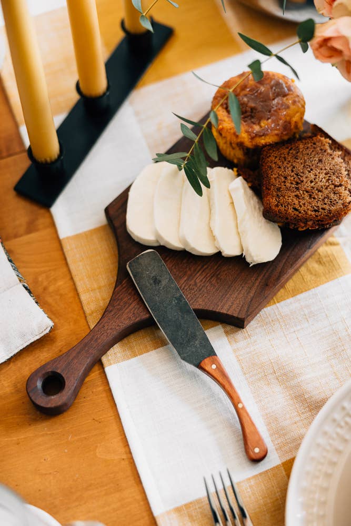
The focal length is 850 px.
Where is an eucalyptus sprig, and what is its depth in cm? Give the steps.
Location: (209, 140)
Edges: (180, 169), (308, 19)
Size in the image = √((308 − 180)² + (169 − 19)²) = 197 px
Real size ≈ 15.8 cm
Distance from the camera = focal length × real size / size in the image = 850 × 15.8 / 197 = 68.2 cm
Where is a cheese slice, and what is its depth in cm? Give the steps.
Location: (223, 212)
Edges: (218, 166), (230, 256)
Size in the image = √((230 − 218)² + (256 − 166)²) = 91 px
Real size ≈ 7.7 cm
Distance from the camera = focal length × real size / size in the image = 850 × 7.7 / 91 = 71.9 cm
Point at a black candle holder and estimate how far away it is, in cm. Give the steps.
Location: (92, 115)
Edges: (32, 199), (160, 23)
Size in the image = √((160 − 32)² + (199 − 23)²) = 218 px
Real size ≈ 20.8 cm
Distance from the camera = focal length × real size / size in the image = 850 × 20.8 / 218 = 81.1 cm
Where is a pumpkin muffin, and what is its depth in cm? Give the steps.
Location: (258, 116)
Edges: (221, 152), (293, 82)
Size in the image = √((293 − 221)² + (152 − 82)²) = 100 px
Real size ≈ 8.7 cm
Distance from the camera = focal length × real size / size in the image = 850 × 8.7 / 100 = 73.9 cm
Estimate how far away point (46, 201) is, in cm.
77.9
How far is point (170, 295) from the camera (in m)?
0.710
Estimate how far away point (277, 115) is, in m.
0.734
